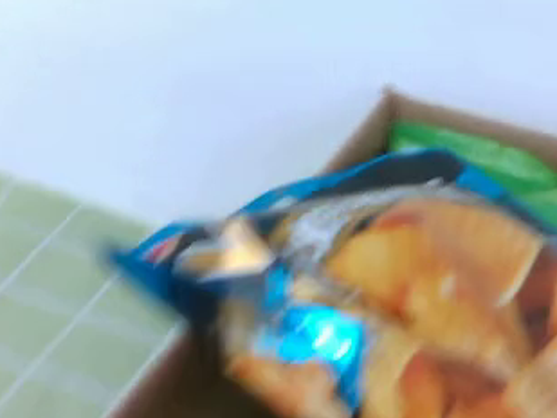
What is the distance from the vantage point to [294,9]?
460 mm

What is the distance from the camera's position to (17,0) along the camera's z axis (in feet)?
1.791

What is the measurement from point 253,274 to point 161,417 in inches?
2.09

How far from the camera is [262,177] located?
535 mm

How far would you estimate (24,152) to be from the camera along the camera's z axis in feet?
2.066

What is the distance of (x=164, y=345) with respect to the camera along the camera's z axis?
1.704 ft

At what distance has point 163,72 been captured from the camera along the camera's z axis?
1.726 ft

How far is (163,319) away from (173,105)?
0.105 meters

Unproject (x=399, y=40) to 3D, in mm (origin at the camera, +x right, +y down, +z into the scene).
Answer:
(48, -68, 438)

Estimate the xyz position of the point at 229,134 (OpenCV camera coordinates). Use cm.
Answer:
(-2.4, -3.6, 53.0)

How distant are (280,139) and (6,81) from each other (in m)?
0.171

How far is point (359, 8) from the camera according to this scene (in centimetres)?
44.2

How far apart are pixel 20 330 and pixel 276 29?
193 mm

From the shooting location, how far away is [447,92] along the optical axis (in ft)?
1.444

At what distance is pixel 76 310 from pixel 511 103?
0.239m

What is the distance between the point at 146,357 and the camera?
0.514 meters

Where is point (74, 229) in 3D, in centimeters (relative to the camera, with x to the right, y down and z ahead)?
(-10.8, 1.1, 58.3)

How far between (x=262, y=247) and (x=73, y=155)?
33.2 centimetres
